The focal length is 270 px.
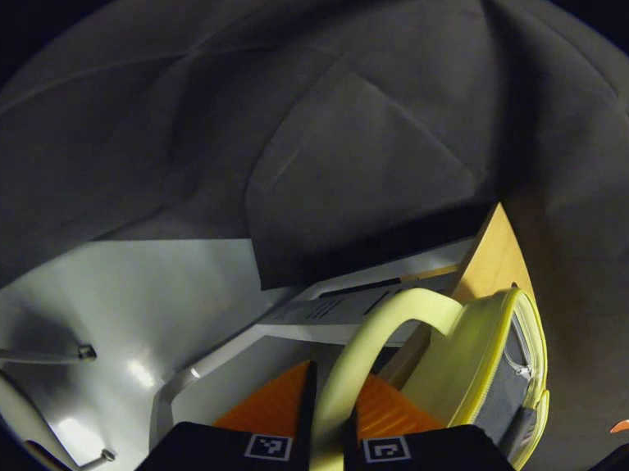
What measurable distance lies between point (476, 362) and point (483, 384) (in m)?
0.016

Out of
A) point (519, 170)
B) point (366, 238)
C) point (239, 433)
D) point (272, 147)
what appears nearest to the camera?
point (239, 433)

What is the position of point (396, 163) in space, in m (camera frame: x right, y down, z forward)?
(0.159, -0.165, 0.484)

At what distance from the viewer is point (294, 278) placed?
0.898 metres

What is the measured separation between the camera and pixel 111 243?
0.638m

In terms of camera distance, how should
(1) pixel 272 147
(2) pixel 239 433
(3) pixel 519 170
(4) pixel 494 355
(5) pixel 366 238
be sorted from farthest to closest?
(5) pixel 366 238 → (1) pixel 272 147 → (3) pixel 519 170 → (4) pixel 494 355 → (2) pixel 239 433

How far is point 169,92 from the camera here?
28.7 centimetres

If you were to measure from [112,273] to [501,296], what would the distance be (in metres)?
0.889

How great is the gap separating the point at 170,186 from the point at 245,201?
0.204m

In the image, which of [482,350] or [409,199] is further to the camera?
[409,199]

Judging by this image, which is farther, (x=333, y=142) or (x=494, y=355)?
(x=333, y=142)

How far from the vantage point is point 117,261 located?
2.091ft

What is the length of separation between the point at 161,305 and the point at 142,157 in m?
0.525

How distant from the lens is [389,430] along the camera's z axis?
0.220 feet

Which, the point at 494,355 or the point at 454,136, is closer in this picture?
the point at 494,355

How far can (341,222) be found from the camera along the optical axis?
0.635 m

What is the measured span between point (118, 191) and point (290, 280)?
653 mm

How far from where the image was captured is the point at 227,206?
0.661m

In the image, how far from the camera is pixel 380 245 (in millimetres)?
687

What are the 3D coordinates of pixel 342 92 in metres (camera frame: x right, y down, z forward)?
(0.044, -0.286, 0.396)

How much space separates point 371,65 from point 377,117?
4.54 inches

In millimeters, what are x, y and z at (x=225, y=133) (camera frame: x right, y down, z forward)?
(-166, -220, 439)

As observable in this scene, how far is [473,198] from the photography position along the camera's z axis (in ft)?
1.572
